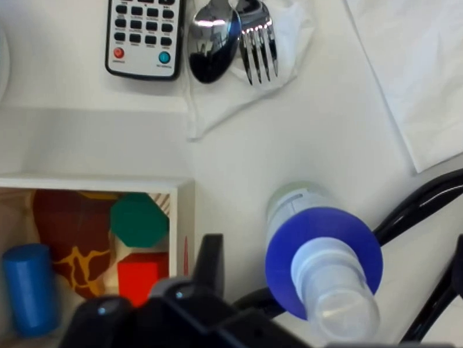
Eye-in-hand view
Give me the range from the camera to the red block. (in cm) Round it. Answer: About 30 centimeters
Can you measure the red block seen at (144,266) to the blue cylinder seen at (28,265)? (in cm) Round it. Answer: About 8 centimeters
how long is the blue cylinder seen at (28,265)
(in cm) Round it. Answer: About 7 centimeters
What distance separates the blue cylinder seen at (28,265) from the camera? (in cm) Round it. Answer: About 29 centimeters
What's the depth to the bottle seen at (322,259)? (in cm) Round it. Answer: About 16 centimeters
